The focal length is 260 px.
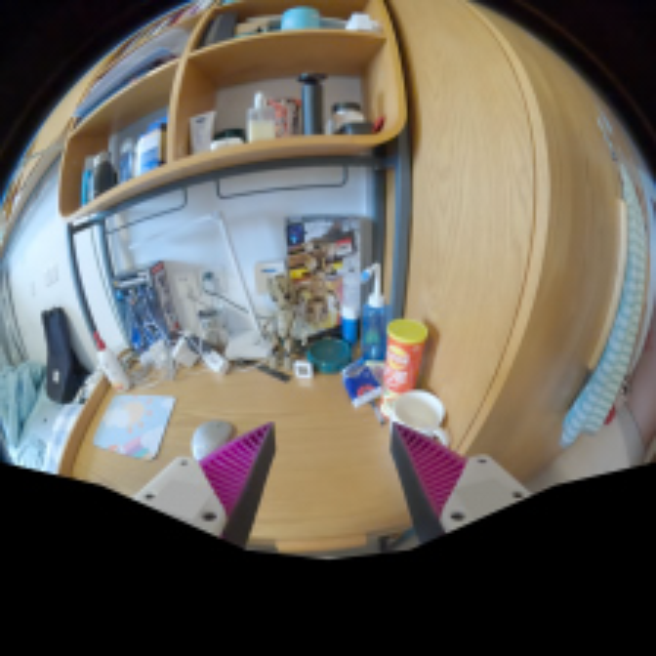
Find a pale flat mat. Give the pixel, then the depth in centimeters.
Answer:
[133,426], 47.1 centimeters

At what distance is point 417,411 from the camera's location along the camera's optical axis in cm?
45.1

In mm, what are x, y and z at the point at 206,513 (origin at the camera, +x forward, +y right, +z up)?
(61, -42, -64)

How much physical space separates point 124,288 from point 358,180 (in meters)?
0.78

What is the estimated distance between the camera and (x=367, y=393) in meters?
0.56

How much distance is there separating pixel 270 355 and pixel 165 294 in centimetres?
40.2

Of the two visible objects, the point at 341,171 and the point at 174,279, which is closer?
the point at 341,171

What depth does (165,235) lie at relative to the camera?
2.062 feet

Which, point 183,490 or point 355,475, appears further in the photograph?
point 355,475

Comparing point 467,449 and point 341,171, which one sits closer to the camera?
point 467,449

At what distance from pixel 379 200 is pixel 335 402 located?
524 mm

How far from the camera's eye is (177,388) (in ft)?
2.00

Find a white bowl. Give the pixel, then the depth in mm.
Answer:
(417, 411), 451 mm

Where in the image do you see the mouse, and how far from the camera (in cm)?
(212,440), 43.9 cm

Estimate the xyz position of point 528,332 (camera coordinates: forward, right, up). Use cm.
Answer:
(22.4, 22.7, -0.6)

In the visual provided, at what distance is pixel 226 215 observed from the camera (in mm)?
631

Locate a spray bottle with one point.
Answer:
(373,329)

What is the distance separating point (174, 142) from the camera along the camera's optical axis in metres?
0.30

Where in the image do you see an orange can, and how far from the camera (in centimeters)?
(408, 355), 42.5 centimeters

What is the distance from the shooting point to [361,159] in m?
0.48

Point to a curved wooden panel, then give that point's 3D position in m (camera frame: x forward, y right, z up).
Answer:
(499,206), at (0.227, 0.203, 0.143)

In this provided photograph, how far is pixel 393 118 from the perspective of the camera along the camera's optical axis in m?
0.33

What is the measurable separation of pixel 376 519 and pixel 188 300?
78.4 cm
